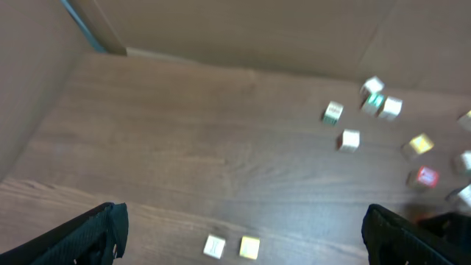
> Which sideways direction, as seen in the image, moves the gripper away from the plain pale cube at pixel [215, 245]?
right
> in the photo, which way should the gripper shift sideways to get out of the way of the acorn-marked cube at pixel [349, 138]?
left
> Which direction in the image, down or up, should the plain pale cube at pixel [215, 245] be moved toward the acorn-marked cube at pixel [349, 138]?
up
